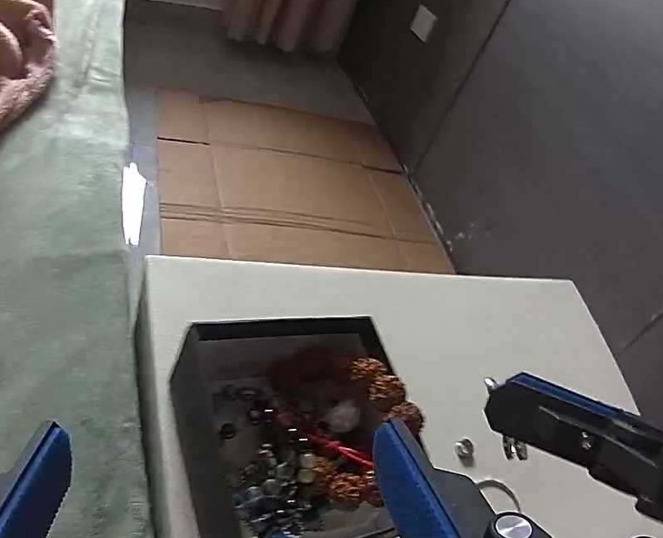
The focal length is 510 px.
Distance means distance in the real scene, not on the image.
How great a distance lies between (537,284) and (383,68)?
1.260 meters

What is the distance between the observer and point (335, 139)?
4.756ft

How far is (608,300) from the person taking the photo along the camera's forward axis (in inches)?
33.63

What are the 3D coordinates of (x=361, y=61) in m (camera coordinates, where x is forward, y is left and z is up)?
(1.703, -0.128, 0.725)

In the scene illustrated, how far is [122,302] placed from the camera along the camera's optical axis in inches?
11.96

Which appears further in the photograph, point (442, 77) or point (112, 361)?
point (442, 77)

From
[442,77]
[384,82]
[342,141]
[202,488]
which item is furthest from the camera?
[384,82]

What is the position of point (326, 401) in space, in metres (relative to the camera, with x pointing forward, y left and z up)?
(0.274, 0.002, -0.072)

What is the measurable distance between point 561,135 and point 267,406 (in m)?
0.941

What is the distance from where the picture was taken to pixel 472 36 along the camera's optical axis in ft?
3.933

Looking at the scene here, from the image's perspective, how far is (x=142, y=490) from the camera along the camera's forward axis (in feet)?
0.774

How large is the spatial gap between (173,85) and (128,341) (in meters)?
1.231

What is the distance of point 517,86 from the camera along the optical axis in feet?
3.516

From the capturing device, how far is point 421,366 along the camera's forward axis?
1.199 feet

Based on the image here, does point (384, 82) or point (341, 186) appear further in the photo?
point (384, 82)

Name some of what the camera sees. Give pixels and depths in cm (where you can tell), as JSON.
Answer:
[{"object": "dark wall", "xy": [636, 53]}, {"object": "green sheet", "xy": [53, 228], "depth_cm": 31.4}, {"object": "dark open jewelry box", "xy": [207, 428], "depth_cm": 21.2}]

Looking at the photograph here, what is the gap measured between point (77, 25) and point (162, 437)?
1.702 feet

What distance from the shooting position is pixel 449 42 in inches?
50.41
